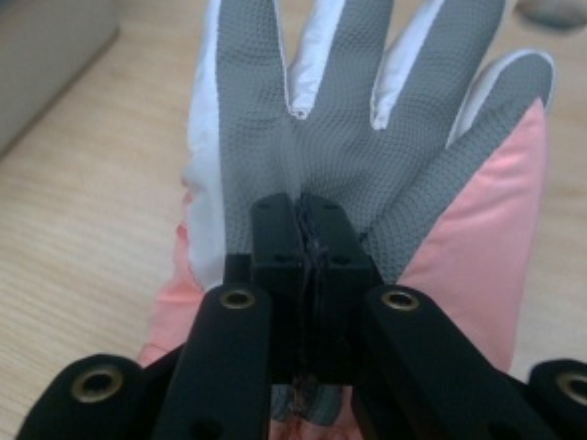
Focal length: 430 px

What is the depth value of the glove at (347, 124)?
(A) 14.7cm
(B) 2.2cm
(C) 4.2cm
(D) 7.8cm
(A)

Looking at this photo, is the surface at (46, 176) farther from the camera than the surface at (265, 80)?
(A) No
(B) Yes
(B)

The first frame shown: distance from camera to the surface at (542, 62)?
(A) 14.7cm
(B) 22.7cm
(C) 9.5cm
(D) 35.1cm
(A)

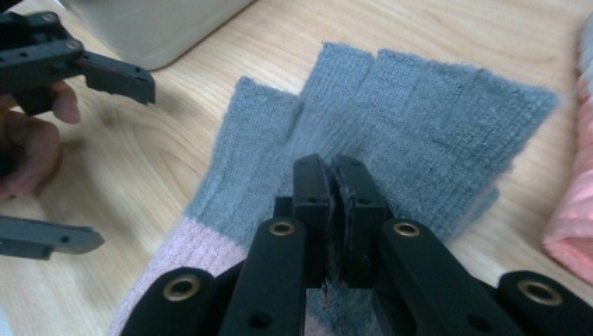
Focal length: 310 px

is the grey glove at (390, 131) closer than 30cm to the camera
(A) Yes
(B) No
(A)

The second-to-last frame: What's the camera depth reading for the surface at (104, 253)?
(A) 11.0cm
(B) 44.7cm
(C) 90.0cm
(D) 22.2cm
(D)

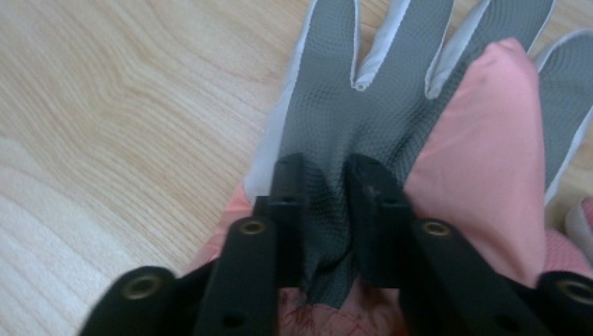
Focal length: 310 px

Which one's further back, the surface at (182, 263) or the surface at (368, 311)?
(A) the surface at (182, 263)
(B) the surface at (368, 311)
(A)

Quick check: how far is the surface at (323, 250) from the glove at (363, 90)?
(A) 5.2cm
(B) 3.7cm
(A)

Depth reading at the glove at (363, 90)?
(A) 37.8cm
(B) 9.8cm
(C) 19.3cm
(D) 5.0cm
(B)

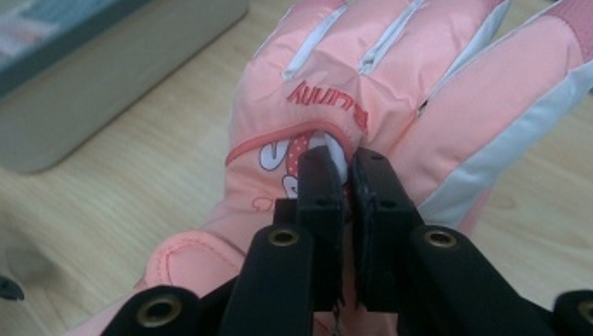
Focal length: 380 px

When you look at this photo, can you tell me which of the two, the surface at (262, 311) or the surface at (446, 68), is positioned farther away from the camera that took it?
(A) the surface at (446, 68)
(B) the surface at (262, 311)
(A)

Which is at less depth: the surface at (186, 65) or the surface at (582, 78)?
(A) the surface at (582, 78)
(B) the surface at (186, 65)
(A)

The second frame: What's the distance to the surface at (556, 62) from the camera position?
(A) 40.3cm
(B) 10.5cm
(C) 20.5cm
(C)

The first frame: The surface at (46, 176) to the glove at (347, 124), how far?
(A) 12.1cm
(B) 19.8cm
(B)

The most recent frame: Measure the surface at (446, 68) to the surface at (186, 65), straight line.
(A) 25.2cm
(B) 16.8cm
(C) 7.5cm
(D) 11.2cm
(A)

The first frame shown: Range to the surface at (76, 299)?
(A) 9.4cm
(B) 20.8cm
(B)

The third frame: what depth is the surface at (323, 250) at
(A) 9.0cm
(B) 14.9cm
(A)

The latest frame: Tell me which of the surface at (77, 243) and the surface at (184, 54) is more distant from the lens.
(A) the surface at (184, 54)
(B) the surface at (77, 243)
(A)

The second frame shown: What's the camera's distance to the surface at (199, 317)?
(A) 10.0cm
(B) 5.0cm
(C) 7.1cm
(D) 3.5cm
(B)

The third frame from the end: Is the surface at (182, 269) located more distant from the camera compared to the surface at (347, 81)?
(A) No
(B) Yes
(A)

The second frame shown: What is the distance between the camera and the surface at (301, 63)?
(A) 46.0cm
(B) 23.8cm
(B)

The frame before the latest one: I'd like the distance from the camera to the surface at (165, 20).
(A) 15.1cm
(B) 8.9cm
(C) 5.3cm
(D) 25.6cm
(A)

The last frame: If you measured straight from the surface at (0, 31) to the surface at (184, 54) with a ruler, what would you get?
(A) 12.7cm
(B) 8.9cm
(A)

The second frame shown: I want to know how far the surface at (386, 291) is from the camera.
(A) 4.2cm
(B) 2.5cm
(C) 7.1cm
(C)

